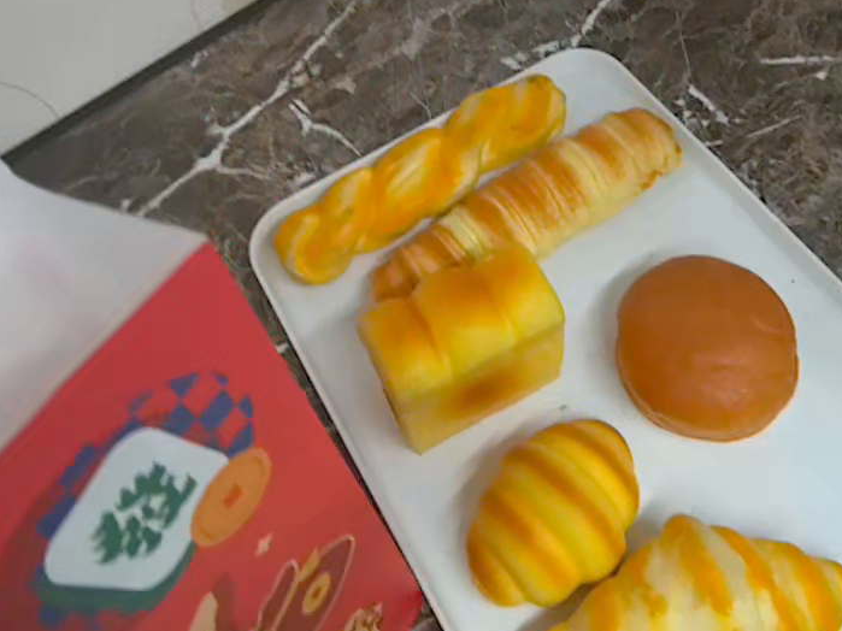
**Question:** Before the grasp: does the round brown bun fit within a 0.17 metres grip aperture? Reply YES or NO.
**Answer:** YES

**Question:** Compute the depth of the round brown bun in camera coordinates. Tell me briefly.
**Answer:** Its depth is about 0.392 metres.

